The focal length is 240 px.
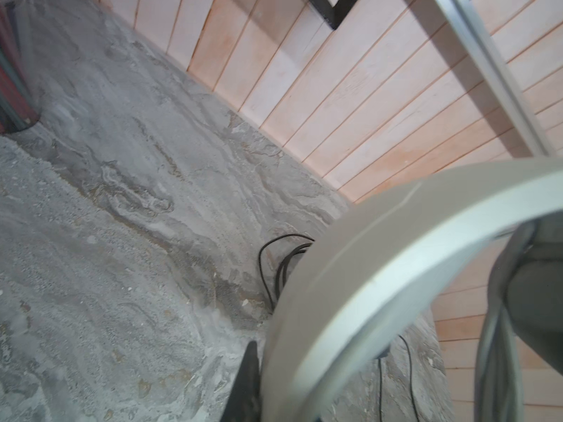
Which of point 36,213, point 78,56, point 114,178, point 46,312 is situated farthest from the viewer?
point 78,56

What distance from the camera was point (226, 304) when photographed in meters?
0.339

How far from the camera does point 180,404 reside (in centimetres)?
25.6

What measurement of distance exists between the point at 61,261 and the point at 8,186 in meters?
0.097

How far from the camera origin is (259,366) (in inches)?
3.09

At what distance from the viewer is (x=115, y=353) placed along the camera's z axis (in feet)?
0.786

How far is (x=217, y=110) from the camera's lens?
51.0 cm

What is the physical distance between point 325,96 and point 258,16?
0.651 ft

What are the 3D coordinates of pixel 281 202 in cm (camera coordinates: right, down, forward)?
(-0.2, -1.6, 51.2)

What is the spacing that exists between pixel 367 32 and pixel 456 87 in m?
0.216

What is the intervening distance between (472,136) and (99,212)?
0.751m

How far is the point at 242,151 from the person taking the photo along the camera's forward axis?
19.78 inches

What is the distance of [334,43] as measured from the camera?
47.6 cm

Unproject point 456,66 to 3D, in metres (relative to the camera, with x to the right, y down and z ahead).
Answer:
(0.338, -0.260, 0.487)

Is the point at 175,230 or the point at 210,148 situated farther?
the point at 210,148

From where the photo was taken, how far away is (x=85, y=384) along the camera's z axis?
216 mm

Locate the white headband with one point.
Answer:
(357, 274)
